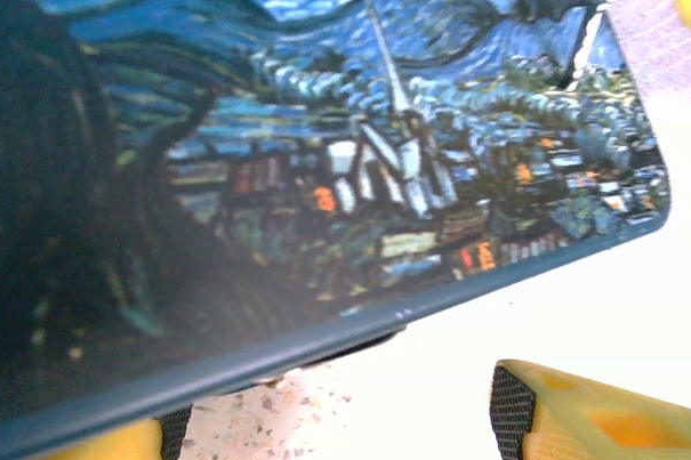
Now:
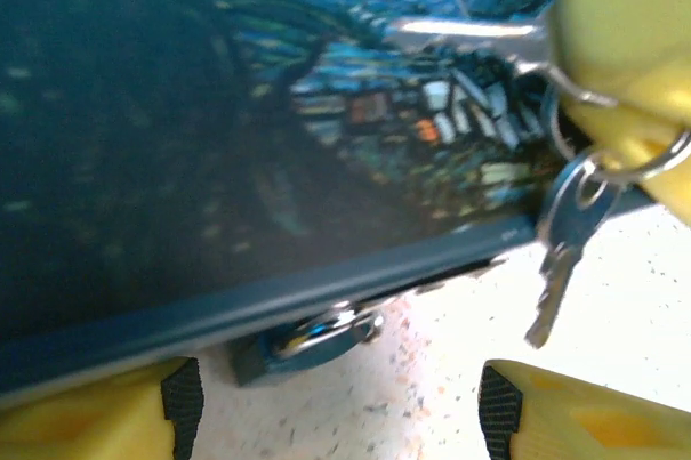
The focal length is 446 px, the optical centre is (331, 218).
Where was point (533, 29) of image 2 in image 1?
moved
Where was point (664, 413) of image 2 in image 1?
on the gripper
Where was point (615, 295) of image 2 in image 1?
hidden
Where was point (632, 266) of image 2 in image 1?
hidden
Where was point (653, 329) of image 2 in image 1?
hidden
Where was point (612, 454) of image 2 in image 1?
on the gripper
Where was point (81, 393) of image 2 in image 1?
on the gripper
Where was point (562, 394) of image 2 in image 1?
on the gripper
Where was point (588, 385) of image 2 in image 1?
on the gripper
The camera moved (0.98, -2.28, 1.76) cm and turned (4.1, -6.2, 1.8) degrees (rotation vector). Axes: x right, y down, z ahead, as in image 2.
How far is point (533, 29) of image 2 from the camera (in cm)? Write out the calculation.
In image 1: it moved, so can't triangulate
Depth ≈ 9.3 cm
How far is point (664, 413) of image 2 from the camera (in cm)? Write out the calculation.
In image 1: it moves with the camera, so can't triangulate
Depth ≈ 6.6 cm
